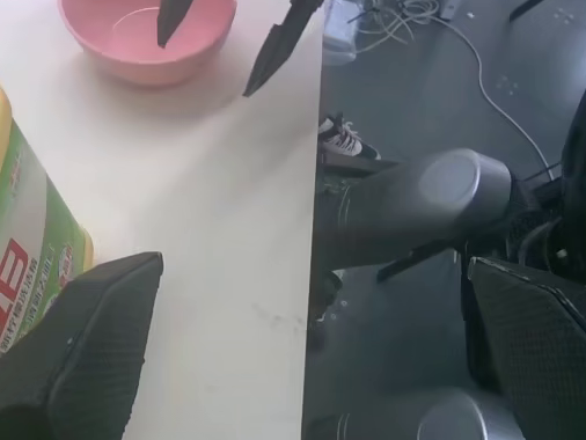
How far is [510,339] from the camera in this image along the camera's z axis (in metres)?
0.085

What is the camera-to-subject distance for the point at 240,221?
1.145 feet

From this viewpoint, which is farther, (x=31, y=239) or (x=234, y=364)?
(x=234, y=364)

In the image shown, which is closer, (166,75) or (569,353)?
(569,353)

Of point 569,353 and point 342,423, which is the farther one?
point 342,423

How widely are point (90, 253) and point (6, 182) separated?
0.399 ft

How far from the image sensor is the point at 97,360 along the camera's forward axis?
0.066 m

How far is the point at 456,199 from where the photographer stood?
1.423 ft

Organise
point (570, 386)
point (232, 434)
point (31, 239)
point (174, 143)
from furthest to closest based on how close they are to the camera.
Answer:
1. point (174, 143)
2. point (232, 434)
3. point (31, 239)
4. point (570, 386)

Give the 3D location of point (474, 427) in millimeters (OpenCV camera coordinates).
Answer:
(134, 154, 333)

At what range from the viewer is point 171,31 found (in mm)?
315

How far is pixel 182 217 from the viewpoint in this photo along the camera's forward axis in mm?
345

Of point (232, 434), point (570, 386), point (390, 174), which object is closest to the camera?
point (570, 386)

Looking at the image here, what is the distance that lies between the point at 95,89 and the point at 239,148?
132 millimetres

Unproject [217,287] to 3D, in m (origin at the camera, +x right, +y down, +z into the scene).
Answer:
(-0.054, 0.048, 0.324)

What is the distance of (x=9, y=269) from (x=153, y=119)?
0.233 metres

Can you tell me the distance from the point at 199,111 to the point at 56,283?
21.6 cm

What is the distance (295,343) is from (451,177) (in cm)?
23.4

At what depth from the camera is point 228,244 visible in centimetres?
33.9

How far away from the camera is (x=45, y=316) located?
68 millimetres

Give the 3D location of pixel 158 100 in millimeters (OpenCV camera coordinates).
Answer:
(-114, -101, 389)

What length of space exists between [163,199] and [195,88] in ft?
0.364

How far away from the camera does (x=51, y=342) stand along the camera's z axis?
6.2 centimetres
